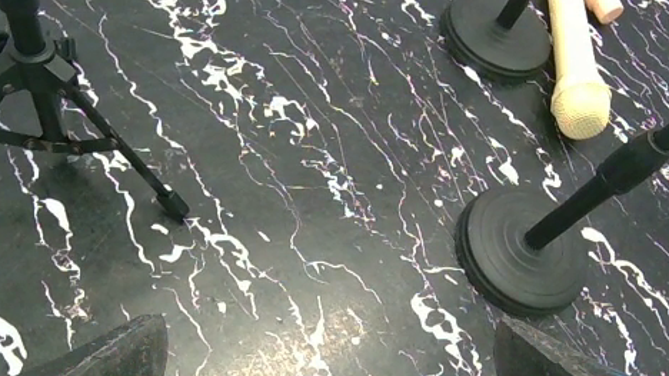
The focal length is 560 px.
How far must the arm move sideways so the gripper is aligned with the tripod stand near [25, 60]?
Answer: Roughly 160 millimeters to the left for the tripod stand near [25, 60].
Question for the scene: gripper goes 100 millimeters ahead in its facing direction — is the tripod stand near [25, 60] still beyond it? Return a boolean.
Answer: true
